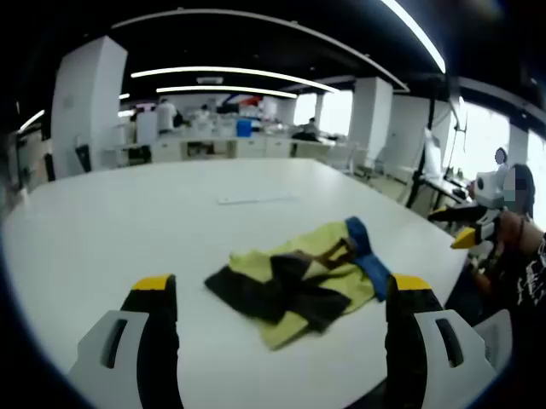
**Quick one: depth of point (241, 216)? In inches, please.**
19.1

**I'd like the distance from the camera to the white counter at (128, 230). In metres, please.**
0.345

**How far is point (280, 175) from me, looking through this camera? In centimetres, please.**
86.2

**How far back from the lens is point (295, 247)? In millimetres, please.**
383

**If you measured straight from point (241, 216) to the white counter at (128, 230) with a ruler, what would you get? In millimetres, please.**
322

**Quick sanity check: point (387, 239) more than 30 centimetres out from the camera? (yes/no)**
yes

